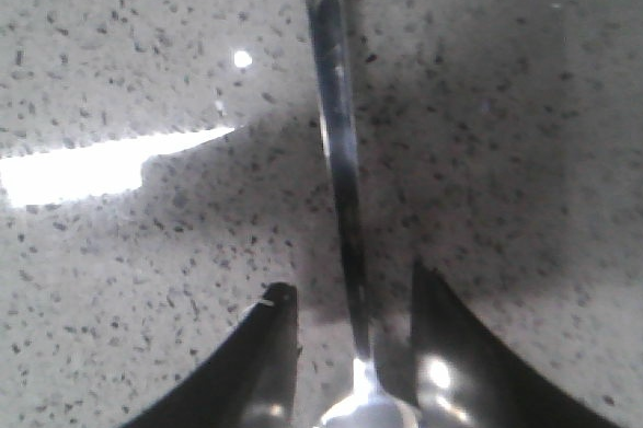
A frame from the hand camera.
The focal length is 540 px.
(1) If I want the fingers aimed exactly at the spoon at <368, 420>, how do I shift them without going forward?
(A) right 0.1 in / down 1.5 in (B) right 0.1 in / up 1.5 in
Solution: (A)
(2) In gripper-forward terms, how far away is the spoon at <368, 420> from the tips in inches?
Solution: 0.5 in
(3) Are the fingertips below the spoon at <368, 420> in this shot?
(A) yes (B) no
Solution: (B)
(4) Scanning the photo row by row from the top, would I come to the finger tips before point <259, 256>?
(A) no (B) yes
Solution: (A)
